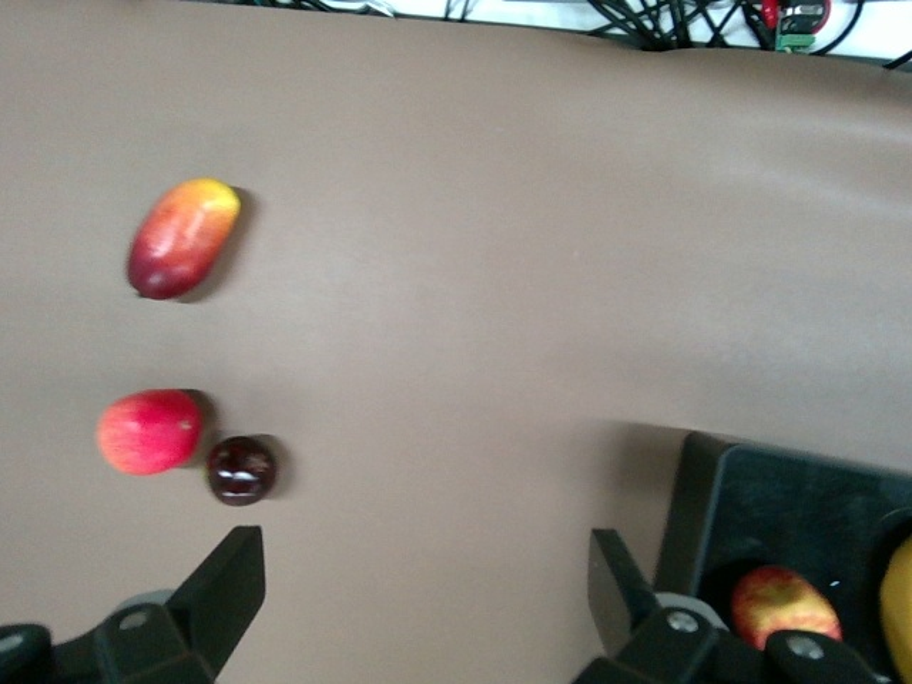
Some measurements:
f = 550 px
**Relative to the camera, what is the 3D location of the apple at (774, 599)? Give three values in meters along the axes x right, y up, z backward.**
0.244, -0.195, -0.426

